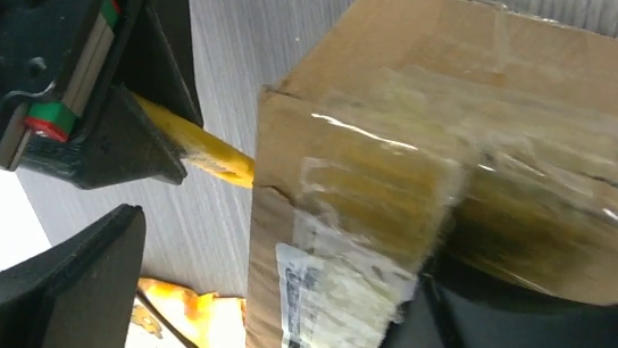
Which is nearer to the fingers' tips: the knife at pixel (209, 147) or the white label at pixel (328, 311)?
(A) the knife
(B) the white label
Answer:
(A) the knife
